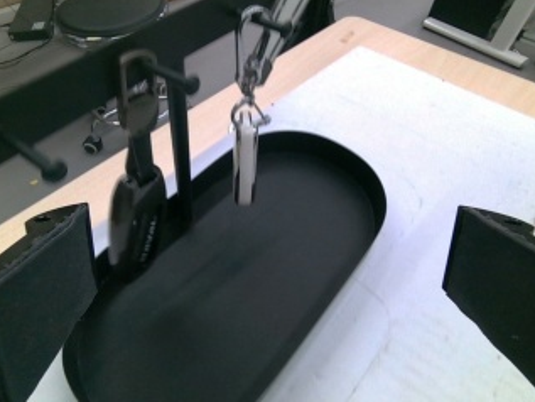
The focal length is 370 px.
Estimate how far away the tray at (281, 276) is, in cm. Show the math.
Real span ≈ 13.3 cm
Opposite edges: (171, 241), (299, 344)
Apparent span = √((299 − 171)² + (344 − 241)²) = 164 px
Depth = focal length × real span / apparent span = 370 × 13.3 / 164 = 30.0 cm
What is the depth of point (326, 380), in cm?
25.1
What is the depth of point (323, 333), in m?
0.271
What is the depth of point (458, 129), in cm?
41.4
